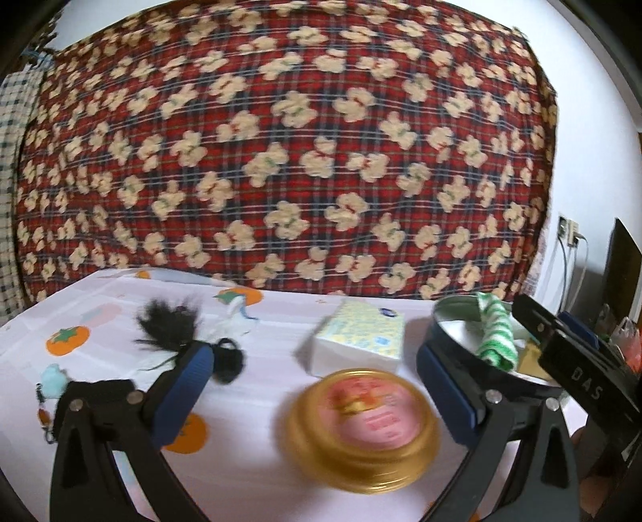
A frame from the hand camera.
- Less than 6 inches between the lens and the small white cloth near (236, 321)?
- no
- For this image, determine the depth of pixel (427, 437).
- 5.0 inches
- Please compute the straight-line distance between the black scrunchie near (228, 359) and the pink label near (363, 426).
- 5.5 inches
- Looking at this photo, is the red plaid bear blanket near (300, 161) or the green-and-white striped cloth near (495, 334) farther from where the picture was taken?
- the red plaid bear blanket
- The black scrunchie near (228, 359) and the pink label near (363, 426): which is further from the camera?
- the black scrunchie
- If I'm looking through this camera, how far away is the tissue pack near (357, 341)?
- 9.5 inches
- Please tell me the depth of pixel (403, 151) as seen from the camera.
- 15.8 inches
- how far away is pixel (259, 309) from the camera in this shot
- 16.2 inches
